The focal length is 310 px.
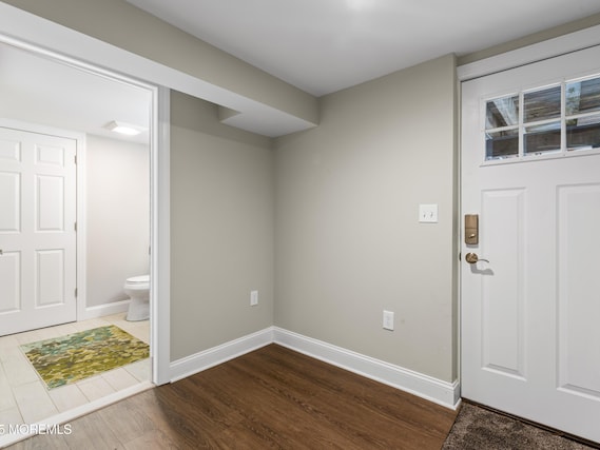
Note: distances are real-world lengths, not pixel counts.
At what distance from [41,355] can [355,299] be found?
9.25ft

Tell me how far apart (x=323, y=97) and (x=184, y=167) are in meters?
1.30

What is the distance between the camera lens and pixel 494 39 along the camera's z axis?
1.85 m

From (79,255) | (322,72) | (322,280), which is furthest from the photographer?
(79,255)

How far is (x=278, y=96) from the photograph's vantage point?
2.35 meters

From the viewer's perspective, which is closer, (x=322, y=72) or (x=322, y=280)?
(x=322, y=72)

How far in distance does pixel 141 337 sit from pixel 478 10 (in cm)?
381

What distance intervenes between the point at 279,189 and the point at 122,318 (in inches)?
105

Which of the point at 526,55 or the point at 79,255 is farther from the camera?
the point at 79,255

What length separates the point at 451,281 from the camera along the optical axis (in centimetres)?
200

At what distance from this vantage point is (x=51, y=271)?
3620 mm

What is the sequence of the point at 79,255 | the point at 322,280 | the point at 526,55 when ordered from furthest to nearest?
1. the point at 79,255
2. the point at 322,280
3. the point at 526,55

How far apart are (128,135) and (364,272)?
3392mm

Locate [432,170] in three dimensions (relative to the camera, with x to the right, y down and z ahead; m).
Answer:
(0.89, -0.37, 2.07)

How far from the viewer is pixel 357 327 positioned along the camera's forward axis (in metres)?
2.46

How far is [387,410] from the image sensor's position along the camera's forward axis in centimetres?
194

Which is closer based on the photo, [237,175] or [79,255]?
[237,175]

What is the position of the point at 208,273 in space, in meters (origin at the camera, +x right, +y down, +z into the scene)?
(-0.76, 0.40, 2.57)

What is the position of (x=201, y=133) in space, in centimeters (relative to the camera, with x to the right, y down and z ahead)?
(-79, -74, 252)

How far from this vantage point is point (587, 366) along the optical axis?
167cm

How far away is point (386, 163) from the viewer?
229cm

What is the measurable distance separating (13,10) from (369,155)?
206cm

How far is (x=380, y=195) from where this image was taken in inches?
91.7
